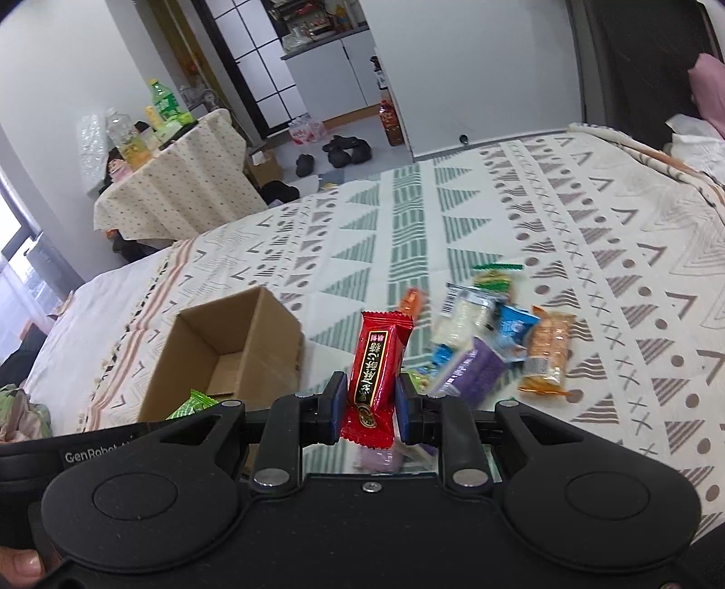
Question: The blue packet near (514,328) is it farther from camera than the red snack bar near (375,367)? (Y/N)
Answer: Y

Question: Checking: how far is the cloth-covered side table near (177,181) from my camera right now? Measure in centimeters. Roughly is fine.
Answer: 84 centimeters

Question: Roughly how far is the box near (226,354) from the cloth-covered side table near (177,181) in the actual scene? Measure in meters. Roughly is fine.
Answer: 0.69 meters

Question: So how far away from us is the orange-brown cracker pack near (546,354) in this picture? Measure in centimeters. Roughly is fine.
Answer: 27 centimeters

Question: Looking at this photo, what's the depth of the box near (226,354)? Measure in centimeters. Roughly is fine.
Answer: 44 centimeters

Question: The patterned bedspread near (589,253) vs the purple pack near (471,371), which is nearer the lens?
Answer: The purple pack

